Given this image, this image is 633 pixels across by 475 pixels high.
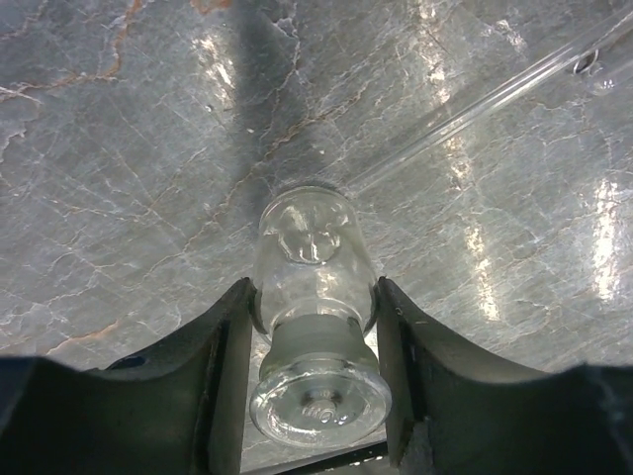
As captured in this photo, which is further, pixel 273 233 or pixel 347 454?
pixel 347 454

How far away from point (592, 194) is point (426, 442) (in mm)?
155

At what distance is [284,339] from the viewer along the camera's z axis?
0.110 meters

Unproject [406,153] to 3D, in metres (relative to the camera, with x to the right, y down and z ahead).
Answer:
(0.035, -0.035, 0.159)

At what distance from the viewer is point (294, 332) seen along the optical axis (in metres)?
0.110

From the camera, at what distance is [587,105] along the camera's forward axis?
0.150 metres

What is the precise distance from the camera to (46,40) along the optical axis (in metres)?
0.128

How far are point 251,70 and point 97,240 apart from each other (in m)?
0.105

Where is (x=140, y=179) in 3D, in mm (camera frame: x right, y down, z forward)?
(-75, -24, 159)

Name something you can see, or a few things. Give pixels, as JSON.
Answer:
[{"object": "small clear stoppered glass bottle", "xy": [307, 237]}, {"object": "glass rod", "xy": [477, 106]}]

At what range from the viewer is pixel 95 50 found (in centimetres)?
13.1

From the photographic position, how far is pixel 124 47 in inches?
5.14

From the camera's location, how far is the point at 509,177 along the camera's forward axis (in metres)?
0.168

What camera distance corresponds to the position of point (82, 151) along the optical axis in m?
0.151

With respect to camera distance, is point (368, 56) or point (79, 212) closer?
point (368, 56)

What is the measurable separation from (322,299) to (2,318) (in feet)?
0.608

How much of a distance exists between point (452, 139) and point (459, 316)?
0.349ft
